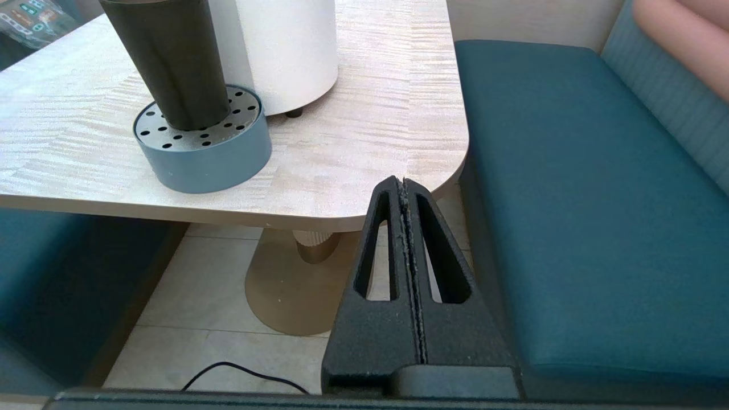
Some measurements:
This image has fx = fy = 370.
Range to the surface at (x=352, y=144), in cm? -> Estimated at 40.0 centimeters.
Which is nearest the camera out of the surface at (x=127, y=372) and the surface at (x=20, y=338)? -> the surface at (x=20, y=338)
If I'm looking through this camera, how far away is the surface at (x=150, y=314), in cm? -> Maybe 105.9 centimeters.
